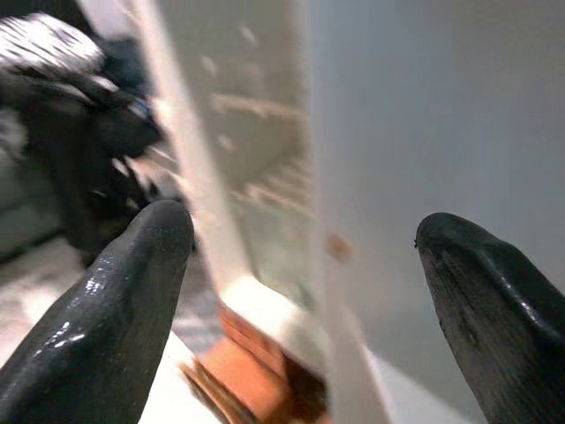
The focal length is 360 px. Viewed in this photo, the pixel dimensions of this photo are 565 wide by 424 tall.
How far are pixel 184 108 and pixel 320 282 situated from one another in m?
0.427

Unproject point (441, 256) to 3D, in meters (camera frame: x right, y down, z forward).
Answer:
(0.039, 0.011, 0.085)

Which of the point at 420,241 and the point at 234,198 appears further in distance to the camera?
the point at 234,198

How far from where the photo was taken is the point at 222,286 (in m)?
0.747

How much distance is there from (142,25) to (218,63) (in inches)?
4.95

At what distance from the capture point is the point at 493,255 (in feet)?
0.233

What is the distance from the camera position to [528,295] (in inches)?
2.46

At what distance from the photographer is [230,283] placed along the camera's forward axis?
0.759 m

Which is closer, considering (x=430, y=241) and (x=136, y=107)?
(x=430, y=241)

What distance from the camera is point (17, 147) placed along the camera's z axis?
0.989 metres

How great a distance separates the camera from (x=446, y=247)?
3.27 inches

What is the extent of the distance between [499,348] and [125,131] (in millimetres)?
1034

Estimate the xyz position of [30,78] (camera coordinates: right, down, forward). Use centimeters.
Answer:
(-61.2, -32.5, 87.2)

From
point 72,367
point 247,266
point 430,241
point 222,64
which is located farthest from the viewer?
point 247,266

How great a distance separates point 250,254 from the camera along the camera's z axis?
2.467ft

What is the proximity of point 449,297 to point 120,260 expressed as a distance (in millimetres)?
73

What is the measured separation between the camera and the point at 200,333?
0.995m

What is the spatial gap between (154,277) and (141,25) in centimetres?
49.3

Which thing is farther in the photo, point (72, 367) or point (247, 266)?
point (247, 266)

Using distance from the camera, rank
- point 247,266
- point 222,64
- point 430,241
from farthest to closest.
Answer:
point 247,266 > point 222,64 > point 430,241

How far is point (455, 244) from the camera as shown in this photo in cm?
8.0

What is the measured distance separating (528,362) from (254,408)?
80.3 cm

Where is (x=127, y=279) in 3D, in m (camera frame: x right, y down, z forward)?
(-0.027, 0.012, 0.064)
